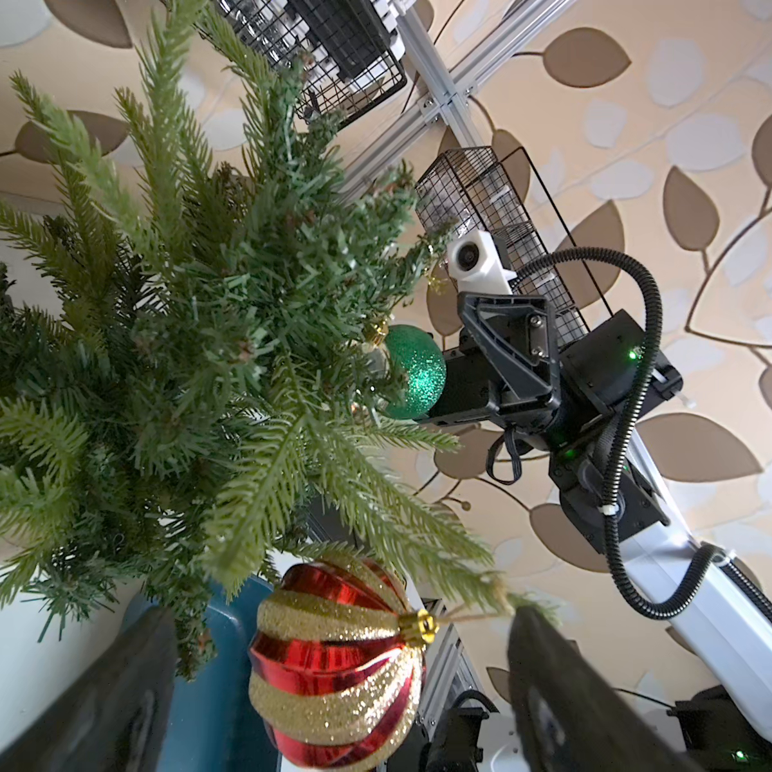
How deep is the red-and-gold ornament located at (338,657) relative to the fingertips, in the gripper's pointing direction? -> 3 cm
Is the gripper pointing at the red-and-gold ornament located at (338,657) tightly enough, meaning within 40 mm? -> no
